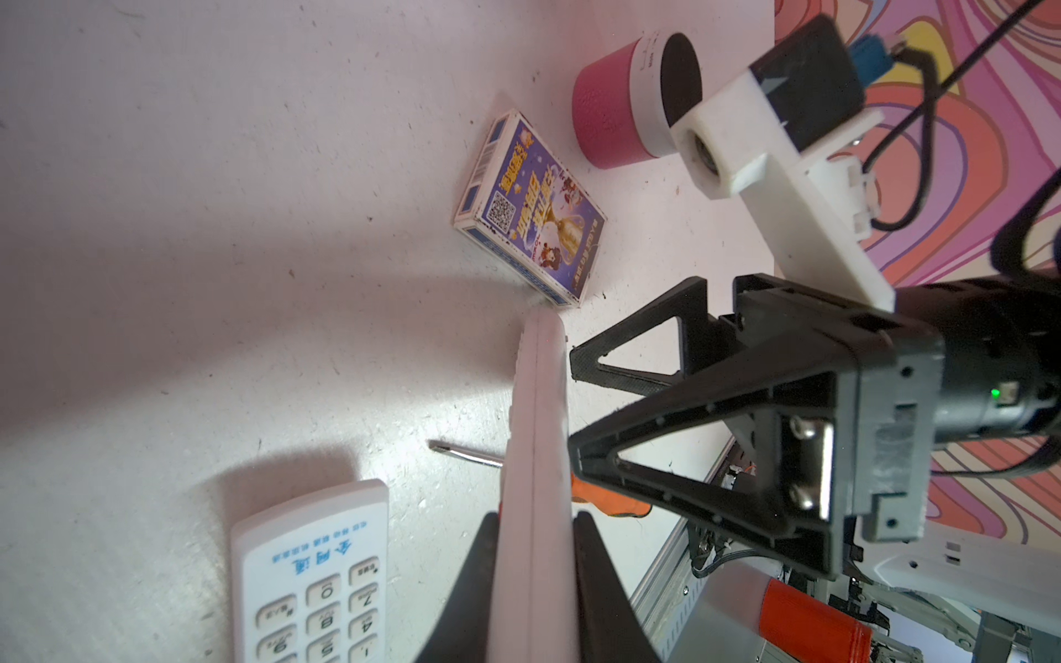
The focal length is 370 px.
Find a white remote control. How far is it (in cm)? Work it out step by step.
Pixel: (311, 546)
Endpoints: (231, 571), (385, 571)
Apparent span = 385 - 231 = 154 px
Actual span ≈ 5.1 cm
Distance from the camera = focal length × actual span / apparent span = 370 × 5.1 / 154 = 12.3 cm
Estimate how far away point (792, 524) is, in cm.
11.2
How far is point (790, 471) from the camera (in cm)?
11.4
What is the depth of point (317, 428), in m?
0.146
